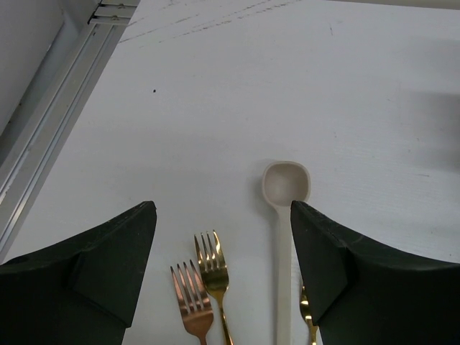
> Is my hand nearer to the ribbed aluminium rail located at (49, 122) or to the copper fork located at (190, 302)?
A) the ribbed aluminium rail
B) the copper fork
B
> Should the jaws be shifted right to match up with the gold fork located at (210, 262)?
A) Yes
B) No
B
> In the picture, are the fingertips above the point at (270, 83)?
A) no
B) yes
A
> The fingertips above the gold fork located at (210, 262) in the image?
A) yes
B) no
A
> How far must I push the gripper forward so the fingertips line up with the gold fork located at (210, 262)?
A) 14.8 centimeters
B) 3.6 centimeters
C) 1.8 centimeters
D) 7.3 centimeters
C
